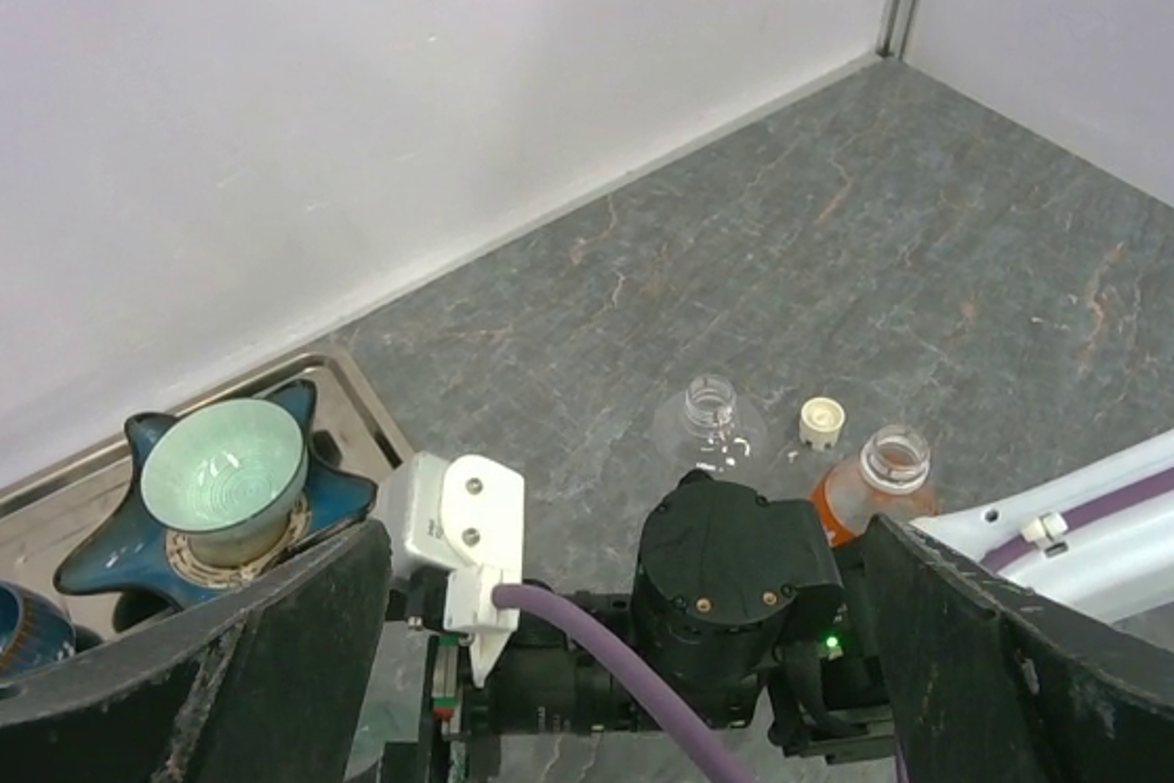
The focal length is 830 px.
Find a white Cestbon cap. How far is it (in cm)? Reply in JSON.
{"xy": [823, 415], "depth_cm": 62.9}
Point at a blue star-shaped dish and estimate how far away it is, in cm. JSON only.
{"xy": [131, 554], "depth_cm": 56.0}
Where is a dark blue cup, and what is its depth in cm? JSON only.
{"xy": [5, 632], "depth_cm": 52.2}
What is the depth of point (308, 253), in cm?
70.1
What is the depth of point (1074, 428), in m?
0.645
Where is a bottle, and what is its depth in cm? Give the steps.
Location: (707, 428)
Endpoints: (680, 466), (746, 401)
Size in the image = √((746 − 680)² + (466 − 401)²) = 93 px
Actual size ≈ 5.3 cm
Depth = focal length × actual size / size in the image = 830 × 5.3 / 93 = 47.3 cm
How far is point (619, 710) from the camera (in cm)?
32.2
